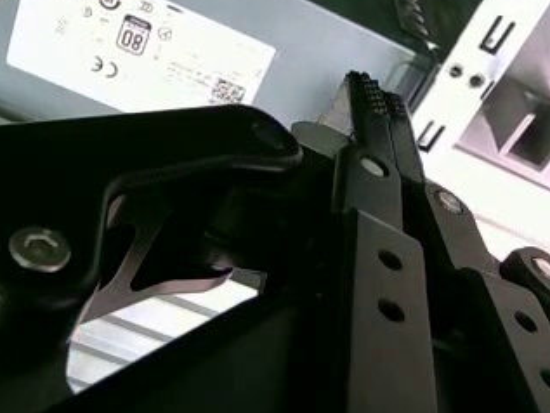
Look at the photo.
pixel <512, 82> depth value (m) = 0.370
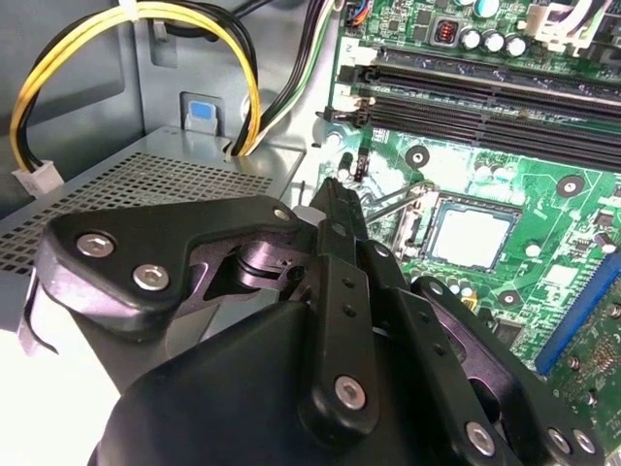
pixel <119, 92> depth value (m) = 0.203
